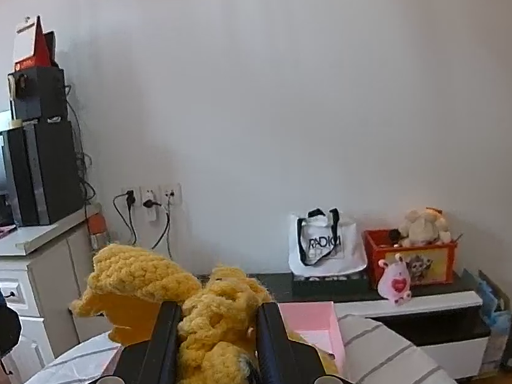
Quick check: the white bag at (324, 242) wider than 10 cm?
Yep.
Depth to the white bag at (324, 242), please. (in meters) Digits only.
1.390
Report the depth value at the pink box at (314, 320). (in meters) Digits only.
0.559
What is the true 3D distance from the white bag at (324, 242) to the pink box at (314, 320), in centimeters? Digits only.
87.4
